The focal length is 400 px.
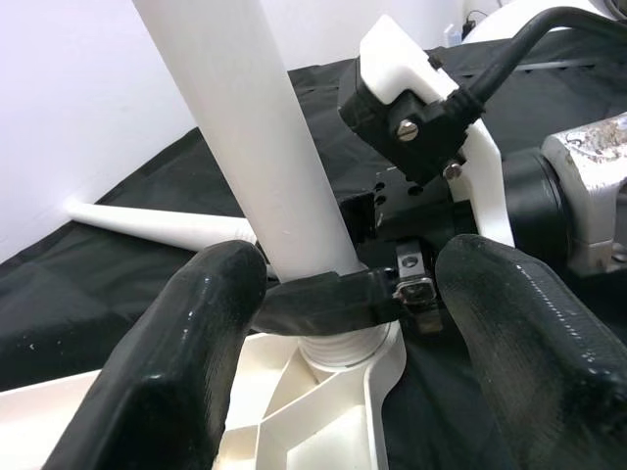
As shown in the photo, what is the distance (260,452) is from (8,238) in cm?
41.3

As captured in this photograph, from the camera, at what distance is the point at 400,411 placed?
0.594 ft

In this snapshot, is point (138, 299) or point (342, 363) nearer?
point (342, 363)

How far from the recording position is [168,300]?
0.221 feet

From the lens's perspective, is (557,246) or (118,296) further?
(118,296)

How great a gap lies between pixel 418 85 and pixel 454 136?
0.82 inches

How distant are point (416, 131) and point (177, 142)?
20.02 inches

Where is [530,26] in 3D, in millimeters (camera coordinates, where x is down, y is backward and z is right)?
(-66, -126, 69)

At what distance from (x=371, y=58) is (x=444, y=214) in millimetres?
66

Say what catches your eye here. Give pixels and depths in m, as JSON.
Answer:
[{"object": "corner socket", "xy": [342, 358], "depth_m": 0.183}]

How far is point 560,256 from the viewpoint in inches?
6.23

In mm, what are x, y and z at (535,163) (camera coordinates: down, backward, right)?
(-28, -157, 88)

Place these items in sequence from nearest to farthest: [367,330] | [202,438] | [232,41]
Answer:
[202,438], [232,41], [367,330]

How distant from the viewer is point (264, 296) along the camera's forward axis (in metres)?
0.101

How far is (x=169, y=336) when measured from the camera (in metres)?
0.060

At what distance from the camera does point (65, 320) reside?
1.035ft

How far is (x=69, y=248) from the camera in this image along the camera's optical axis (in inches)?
17.01

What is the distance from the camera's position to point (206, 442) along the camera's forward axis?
0.065 meters
